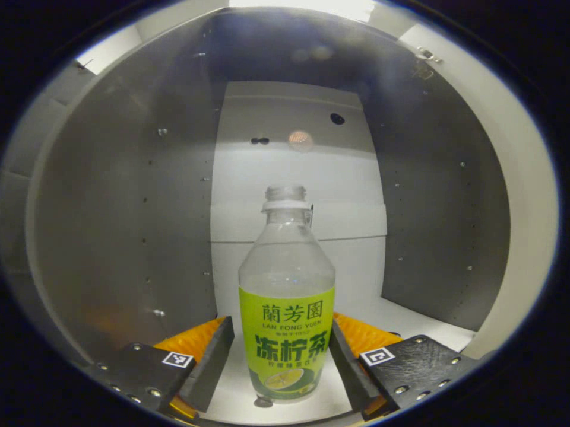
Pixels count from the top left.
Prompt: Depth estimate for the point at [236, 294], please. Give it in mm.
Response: about 314mm

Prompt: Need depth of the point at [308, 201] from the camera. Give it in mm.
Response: about 358mm

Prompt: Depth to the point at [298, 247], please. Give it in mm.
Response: about 115mm

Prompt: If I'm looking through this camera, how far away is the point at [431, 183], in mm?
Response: about 246mm

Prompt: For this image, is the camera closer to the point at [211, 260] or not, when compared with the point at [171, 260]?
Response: nope

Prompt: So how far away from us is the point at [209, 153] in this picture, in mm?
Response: about 300mm

